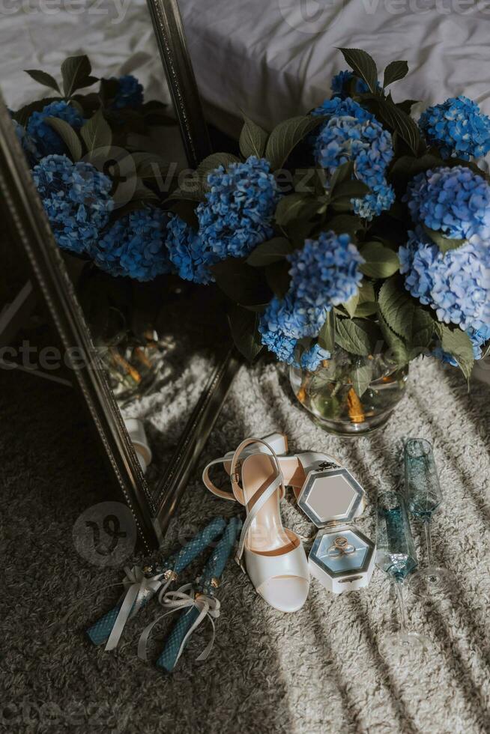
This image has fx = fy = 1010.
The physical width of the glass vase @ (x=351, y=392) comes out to 14cm.
